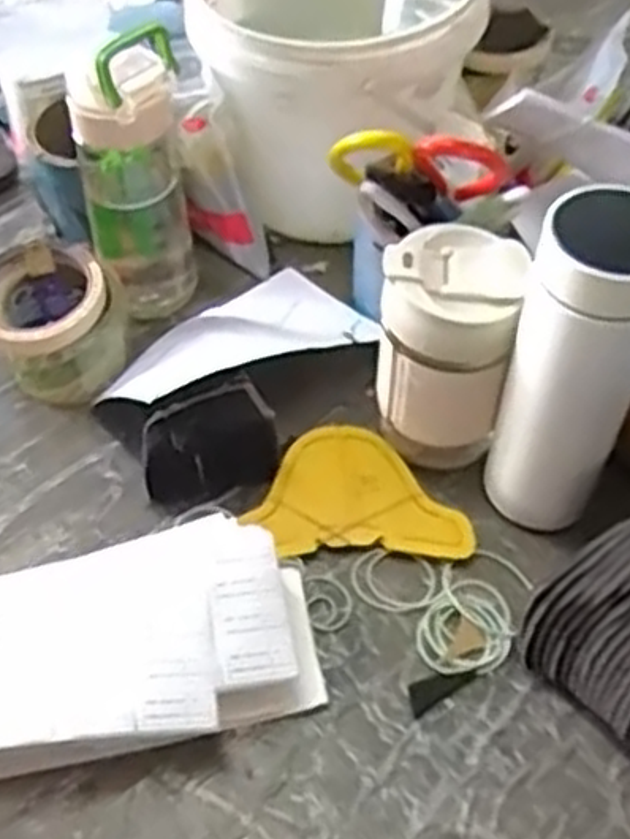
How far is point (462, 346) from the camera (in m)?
0.582
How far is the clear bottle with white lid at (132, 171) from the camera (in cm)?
69.7
